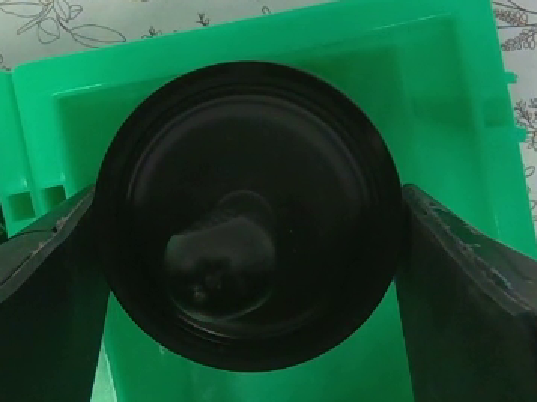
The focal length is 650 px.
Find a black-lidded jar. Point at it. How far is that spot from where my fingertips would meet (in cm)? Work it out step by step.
Where the fingertips would meet: pixel (252, 192), depth ≈ 14.9 cm
Black-lidded jar: pixel (251, 166), depth ≈ 12.1 cm
Ahead = object depth - fingertip depth = 12.1 - 14.9 = -2.8 cm
Right of the fingertips ≈ 0.0 cm
Down from the fingertips ≈ -0.8 cm
Total distance = sqrt(ahead^2 + right^2 + down^2) = sqrt((-2.8)^2 + 0.0^2 + (-0.8)^2) = 2.9 cm
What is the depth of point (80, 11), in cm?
24.0
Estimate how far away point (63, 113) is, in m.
0.164
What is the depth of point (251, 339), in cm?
12.6
